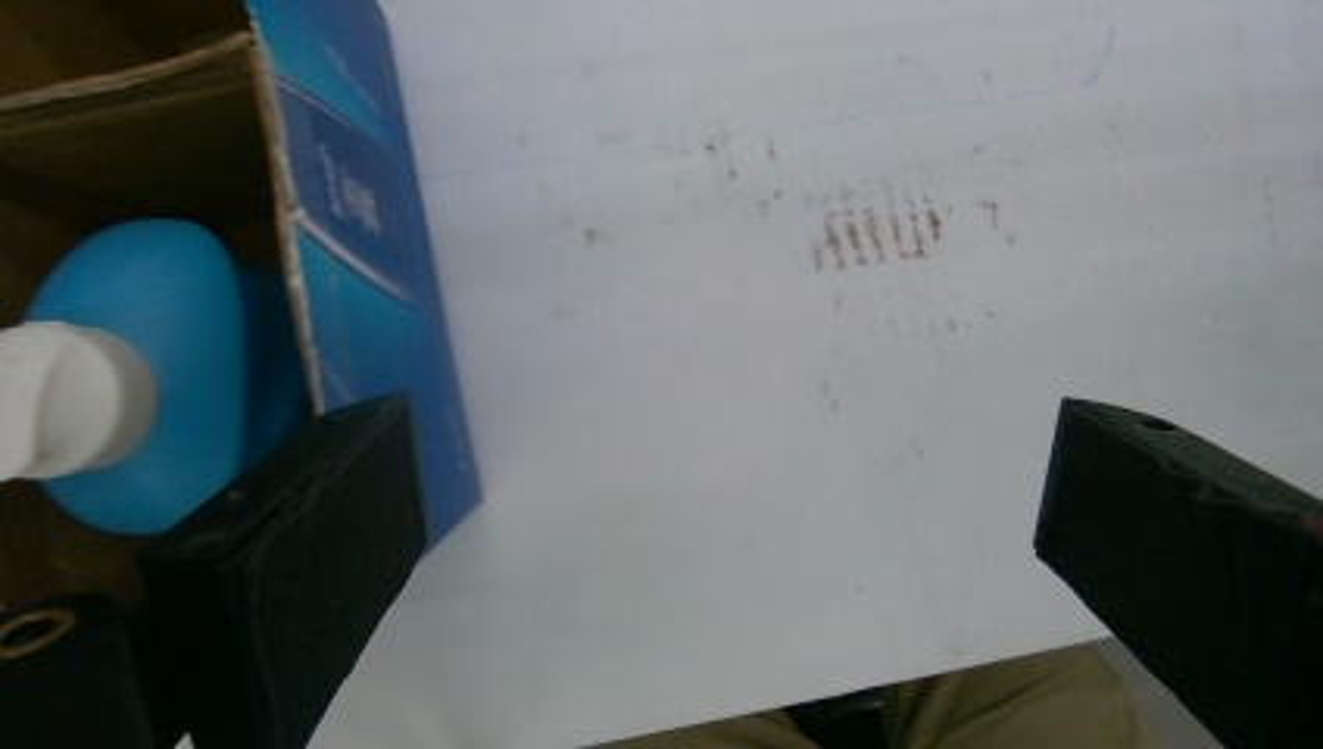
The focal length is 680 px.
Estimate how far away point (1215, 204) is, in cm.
37.3
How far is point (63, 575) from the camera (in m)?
0.195
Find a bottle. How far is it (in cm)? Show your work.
Position in the image: (148, 376)
Edge pixels: (45, 478), (250, 273)
Span in the image = √((250 − 45)² + (478 − 273)²) = 290 px
Physical span ≈ 7.2 cm
Distance = focal length × physical span ÷ span in the image = 680 × 7.2 ÷ 290 = 16.9 cm
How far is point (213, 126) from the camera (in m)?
0.206
